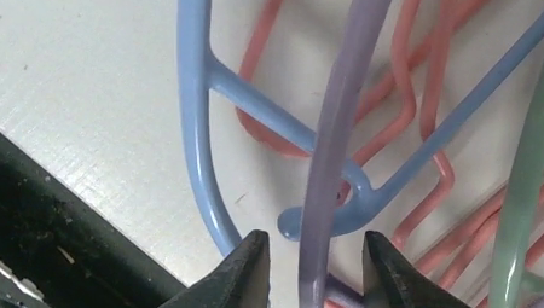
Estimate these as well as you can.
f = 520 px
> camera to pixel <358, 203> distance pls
15.0 cm
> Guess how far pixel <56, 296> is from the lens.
19.6 cm
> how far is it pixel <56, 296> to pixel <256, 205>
8.5 cm
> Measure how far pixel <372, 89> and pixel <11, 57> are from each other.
10.7 cm
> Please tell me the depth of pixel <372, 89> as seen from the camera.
15.2 cm
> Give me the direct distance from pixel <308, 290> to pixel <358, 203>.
3.0 cm
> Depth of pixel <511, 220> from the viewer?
14.2 cm
